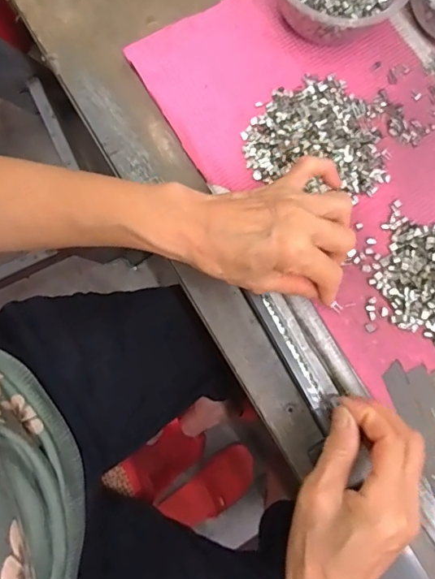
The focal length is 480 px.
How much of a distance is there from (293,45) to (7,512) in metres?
0.411

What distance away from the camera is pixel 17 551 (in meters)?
0.328

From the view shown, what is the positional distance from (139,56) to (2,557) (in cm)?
37.1

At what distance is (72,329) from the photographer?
1.830 ft

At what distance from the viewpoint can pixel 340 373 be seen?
0.377 metres

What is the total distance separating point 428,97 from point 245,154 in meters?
0.169

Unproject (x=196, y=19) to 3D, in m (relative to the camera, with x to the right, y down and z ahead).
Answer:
(-0.019, -0.238, 0.396)

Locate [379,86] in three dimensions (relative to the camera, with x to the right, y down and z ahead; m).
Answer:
(0.141, -0.177, 0.394)

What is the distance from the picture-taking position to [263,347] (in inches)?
15.23

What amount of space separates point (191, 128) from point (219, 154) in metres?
0.033

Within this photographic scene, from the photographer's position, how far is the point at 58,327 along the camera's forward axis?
0.556 metres

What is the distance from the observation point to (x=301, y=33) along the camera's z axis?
380mm

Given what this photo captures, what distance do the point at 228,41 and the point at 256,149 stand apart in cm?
10.3

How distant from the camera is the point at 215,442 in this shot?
3.456 ft

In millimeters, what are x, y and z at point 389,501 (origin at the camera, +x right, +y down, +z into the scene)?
(97, 118, 284)

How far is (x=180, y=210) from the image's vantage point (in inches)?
12.54

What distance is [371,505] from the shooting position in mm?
286

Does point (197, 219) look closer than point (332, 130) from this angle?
Yes

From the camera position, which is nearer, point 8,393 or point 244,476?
point 8,393

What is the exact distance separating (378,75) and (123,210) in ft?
0.837

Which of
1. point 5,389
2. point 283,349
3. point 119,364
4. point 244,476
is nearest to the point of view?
point 283,349

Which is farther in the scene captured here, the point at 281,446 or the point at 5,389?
the point at 5,389

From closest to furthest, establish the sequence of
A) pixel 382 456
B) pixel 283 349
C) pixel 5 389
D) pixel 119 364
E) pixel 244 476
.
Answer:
pixel 382 456 → pixel 283 349 → pixel 5 389 → pixel 119 364 → pixel 244 476
